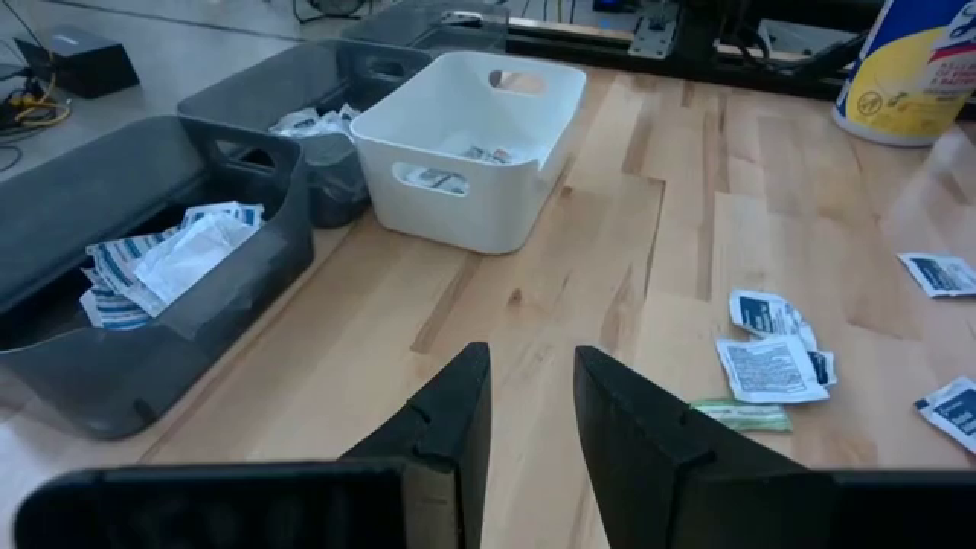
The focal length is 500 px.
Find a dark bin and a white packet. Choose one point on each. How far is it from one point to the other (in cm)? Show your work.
Dark bin: at (113, 191), depth ~ 33.3 cm
White packet: at (767, 365), depth ~ 29.5 cm
Offset across the image ~ 43.8 cm
Depth offset = 33.3 - 29.5 = 3.8 cm
Straight-line distance = sqrt(offset across the image**2 + depth offset**2) = sqrt(43.8**2 + 3.8**2) = 44.0 cm
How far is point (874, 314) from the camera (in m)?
0.334
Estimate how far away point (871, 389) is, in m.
0.290
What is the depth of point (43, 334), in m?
0.302
